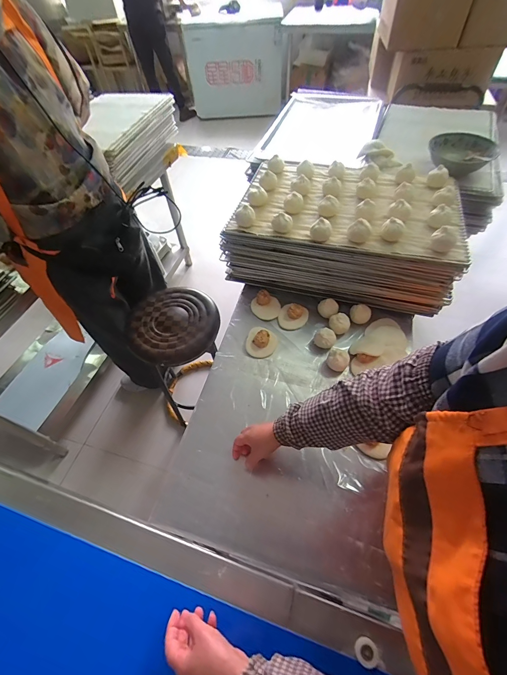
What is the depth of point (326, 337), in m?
0.751
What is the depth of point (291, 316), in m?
0.812
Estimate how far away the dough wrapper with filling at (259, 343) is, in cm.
77.6
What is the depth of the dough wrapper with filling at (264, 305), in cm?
85.4
